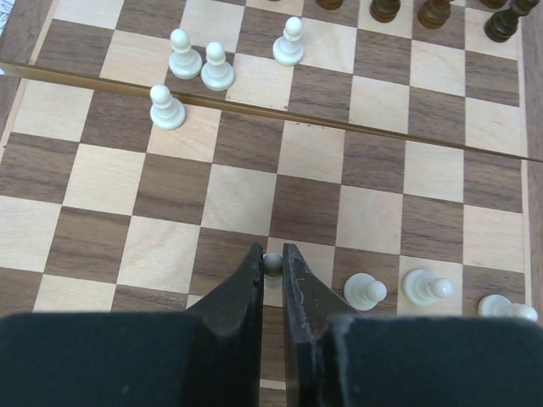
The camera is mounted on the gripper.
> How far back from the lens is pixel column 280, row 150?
6.9in.
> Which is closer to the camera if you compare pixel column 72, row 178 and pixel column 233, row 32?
Pixel column 72, row 178.
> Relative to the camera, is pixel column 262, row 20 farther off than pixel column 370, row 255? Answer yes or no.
Yes.
